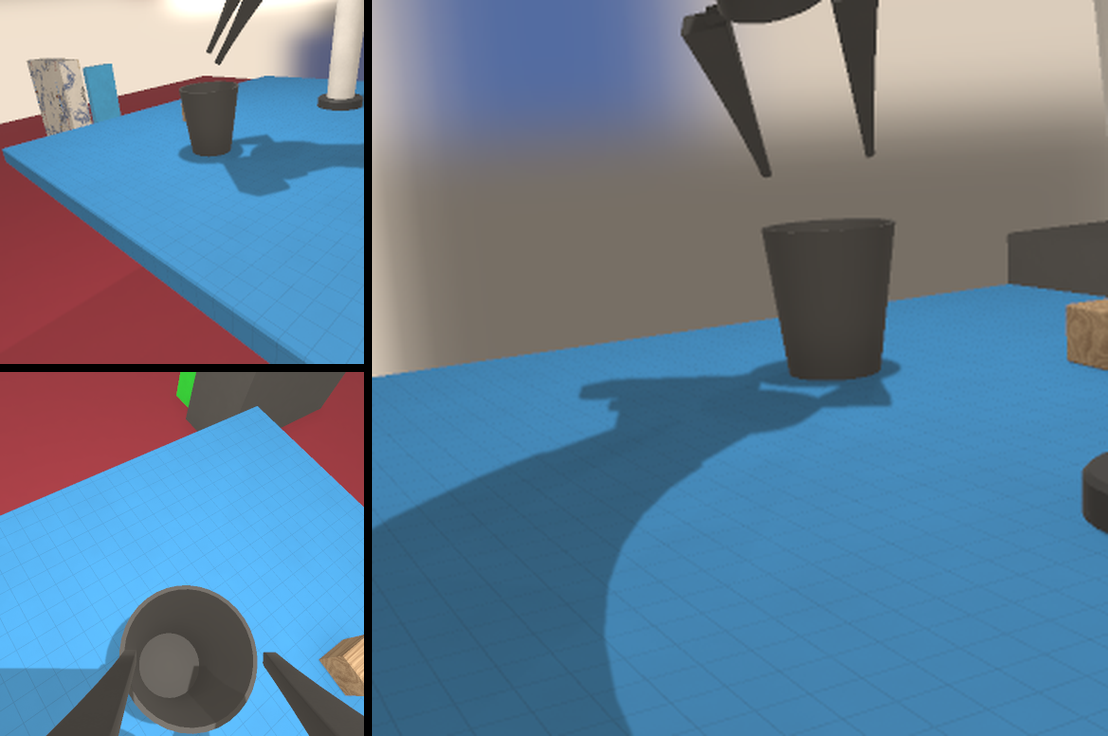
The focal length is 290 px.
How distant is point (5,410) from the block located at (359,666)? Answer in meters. 1.743 metres
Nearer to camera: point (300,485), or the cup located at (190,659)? the cup located at (190,659)
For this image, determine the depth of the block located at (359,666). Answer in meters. 0.271 metres
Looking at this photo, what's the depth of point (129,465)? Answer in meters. 0.375 metres
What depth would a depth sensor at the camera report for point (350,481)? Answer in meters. 1.612 metres
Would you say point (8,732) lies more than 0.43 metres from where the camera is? no
